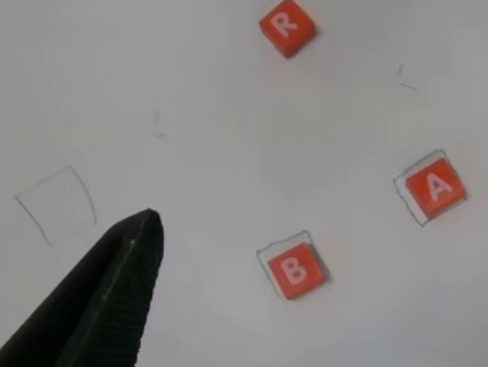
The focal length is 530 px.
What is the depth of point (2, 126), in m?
0.408
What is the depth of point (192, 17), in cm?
40.4
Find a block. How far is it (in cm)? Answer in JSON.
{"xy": [287, 27], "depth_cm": 38.0}
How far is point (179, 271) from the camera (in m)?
0.383
